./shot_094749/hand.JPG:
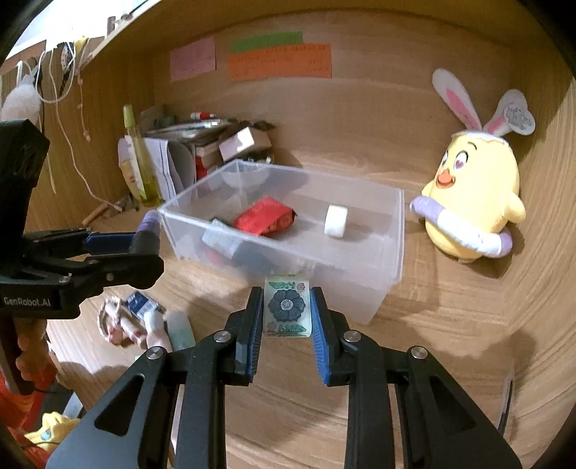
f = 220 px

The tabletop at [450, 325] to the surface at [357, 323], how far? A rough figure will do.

Just about 111 mm.

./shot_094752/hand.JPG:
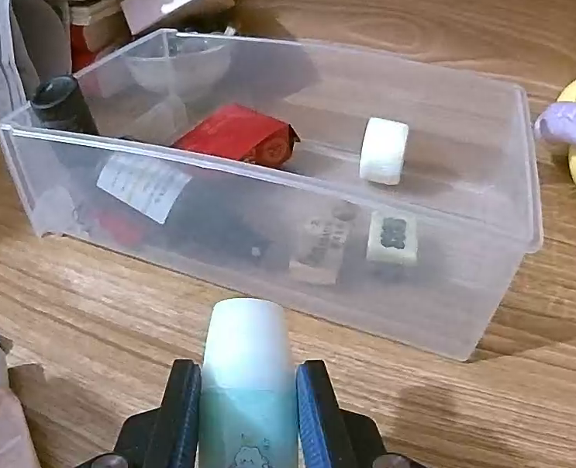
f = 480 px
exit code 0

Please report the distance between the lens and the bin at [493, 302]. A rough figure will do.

It's roughly 173 mm from the lens.

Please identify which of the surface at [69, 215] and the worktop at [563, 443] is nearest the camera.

The worktop at [563, 443] is nearer the lens.

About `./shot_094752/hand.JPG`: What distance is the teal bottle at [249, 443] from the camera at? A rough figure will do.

I'd say 103 mm.

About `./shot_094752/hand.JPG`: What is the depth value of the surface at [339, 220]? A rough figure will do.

It's about 176 mm away.

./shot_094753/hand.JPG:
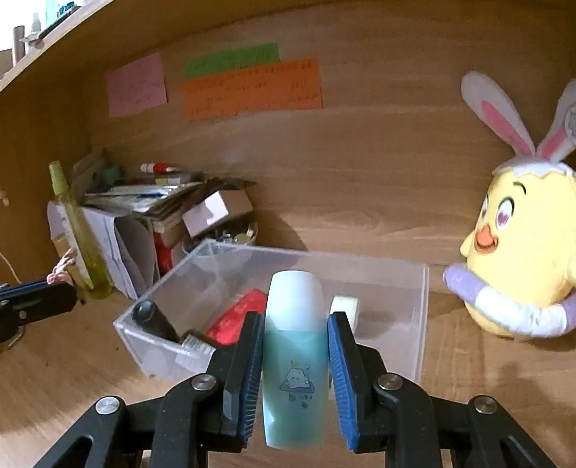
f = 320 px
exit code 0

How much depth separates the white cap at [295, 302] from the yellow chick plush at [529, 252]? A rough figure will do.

89 mm behind.

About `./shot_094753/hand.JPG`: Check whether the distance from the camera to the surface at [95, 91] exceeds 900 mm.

No

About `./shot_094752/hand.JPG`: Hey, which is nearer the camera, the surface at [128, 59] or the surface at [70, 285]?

the surface at [70, 285]

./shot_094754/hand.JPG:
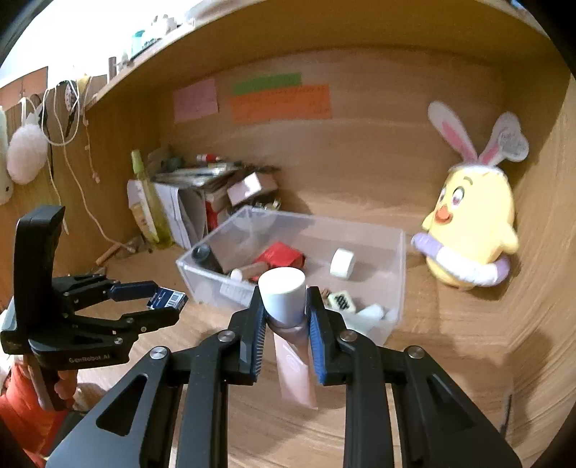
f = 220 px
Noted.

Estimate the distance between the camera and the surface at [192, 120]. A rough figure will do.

Roughly 445 mm.

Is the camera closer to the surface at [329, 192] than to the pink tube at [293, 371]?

No

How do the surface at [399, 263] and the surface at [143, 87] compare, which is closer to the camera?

The surface at [399, 263], it seems.

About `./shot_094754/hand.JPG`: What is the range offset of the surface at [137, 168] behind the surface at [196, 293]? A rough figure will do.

It's 60 mm deeper.

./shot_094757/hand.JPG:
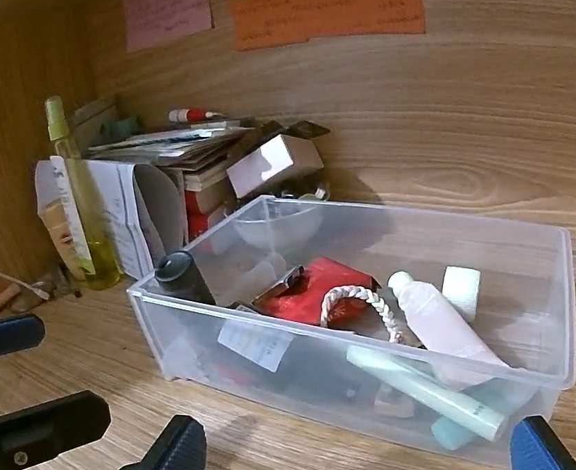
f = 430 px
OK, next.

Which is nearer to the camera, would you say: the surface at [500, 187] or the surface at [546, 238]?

Pretty sure it's the surface at [546, 238].

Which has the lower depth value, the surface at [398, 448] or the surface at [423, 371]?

The nearer one is the surface at [423, 371].

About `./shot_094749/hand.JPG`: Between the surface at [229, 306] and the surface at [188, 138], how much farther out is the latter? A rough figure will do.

By about 96 mm.

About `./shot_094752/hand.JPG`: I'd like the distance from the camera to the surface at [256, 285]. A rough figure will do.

223 mm, roughly.

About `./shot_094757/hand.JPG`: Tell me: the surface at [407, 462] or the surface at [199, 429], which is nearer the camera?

It looks like the surface at [199, 429] is nearer.

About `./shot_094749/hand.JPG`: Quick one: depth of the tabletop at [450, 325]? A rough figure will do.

Around 178 mm.

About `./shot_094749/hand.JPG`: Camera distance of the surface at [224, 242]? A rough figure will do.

The surface at [224, 242] sits about 213 mm away.

